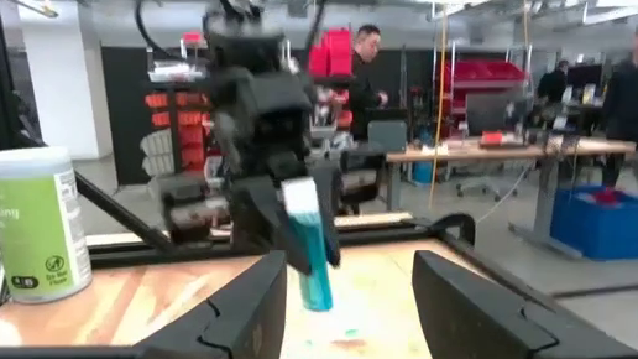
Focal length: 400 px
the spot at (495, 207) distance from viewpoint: 3.636 m
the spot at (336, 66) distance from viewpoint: 2.242 m
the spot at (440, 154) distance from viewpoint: 2.322 m
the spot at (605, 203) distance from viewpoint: 2.615 m
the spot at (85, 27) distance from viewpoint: 4.795 m
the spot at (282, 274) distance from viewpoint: 0.093 m
